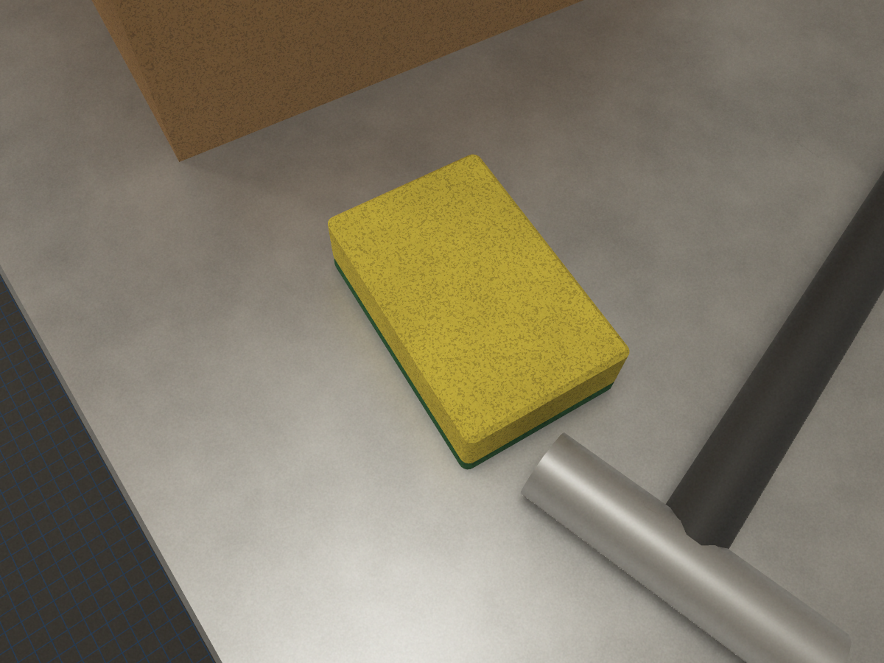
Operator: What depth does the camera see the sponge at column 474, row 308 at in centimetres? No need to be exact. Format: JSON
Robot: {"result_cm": 29}
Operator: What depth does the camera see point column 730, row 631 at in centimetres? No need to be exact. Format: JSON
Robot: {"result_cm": 25}
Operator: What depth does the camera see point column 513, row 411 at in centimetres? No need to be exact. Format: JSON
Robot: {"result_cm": 27}
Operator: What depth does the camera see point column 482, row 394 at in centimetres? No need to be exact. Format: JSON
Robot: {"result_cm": 27}
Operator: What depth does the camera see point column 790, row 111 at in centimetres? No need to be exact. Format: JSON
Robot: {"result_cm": 38}
